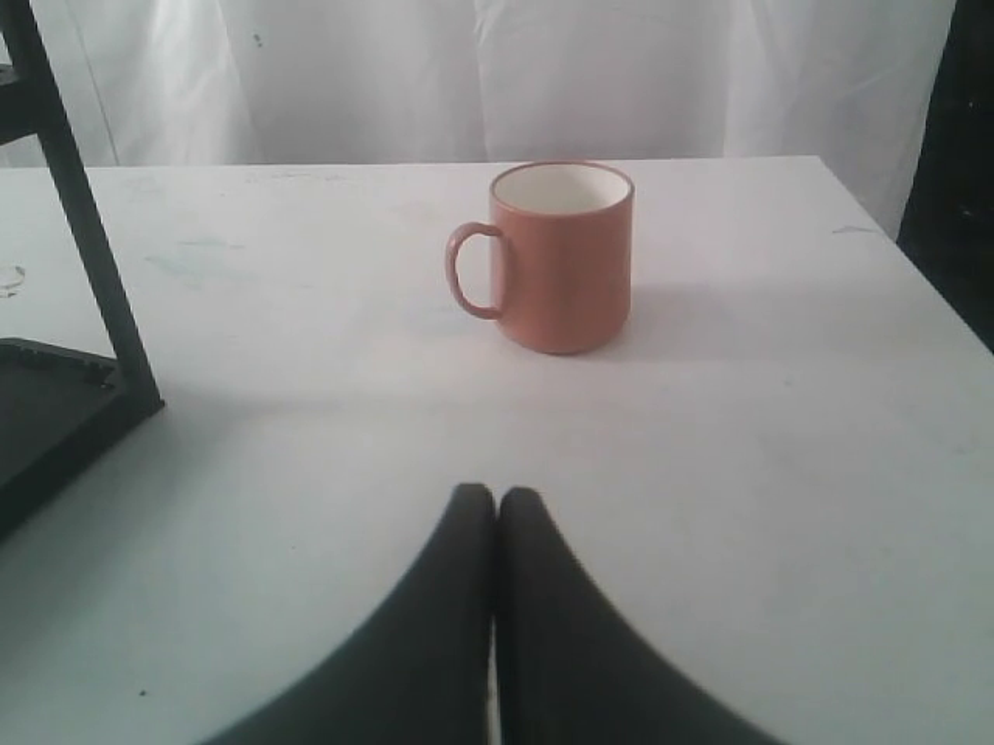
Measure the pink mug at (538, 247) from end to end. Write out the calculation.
Real size ≈ 11.6 cm
Opposite edges: (534, 350), (542, 163)
Size in the image = √((542 − 534)² + (350 − 163)²) = 187 px
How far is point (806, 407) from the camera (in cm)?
40.2
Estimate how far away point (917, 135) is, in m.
0.78
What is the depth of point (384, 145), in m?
0.82
